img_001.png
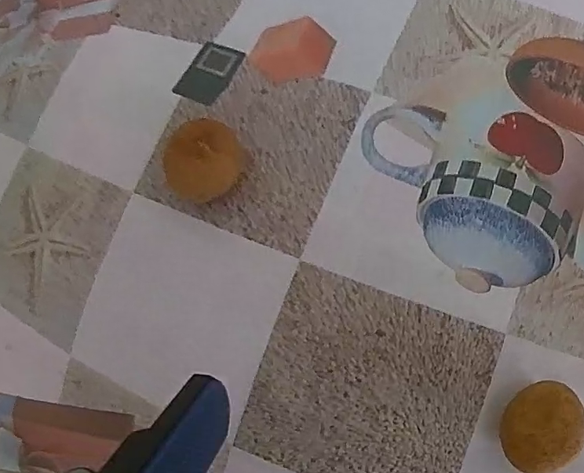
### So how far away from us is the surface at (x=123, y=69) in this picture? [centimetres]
18.3cm

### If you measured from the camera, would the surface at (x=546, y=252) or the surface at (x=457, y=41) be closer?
the surface at (x=546, y=252)

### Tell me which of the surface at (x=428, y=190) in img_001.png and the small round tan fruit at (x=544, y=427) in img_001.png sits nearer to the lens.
the small round tan fruit at (x=544, y=427) in img_001.png

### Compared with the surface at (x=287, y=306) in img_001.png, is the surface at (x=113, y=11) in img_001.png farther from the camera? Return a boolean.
true

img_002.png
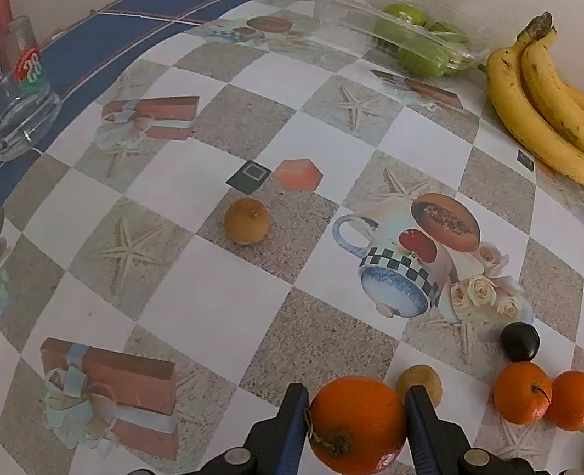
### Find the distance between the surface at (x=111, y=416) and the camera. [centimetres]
14.2cm

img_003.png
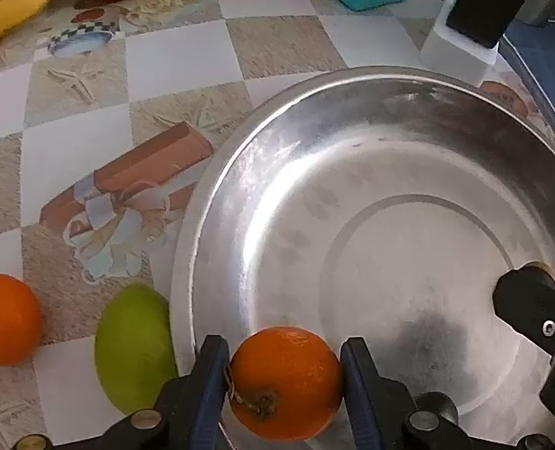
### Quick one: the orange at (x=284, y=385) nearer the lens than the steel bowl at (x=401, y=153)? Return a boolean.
true

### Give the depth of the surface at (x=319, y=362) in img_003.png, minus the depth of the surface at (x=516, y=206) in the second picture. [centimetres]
-11.6cm

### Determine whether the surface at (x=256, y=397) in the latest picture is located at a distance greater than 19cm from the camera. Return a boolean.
false

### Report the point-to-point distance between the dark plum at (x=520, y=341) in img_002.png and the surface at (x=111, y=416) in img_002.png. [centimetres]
23.6cm

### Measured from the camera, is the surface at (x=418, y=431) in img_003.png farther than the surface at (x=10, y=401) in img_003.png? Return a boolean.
false

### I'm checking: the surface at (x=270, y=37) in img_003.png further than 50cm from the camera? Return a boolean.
false

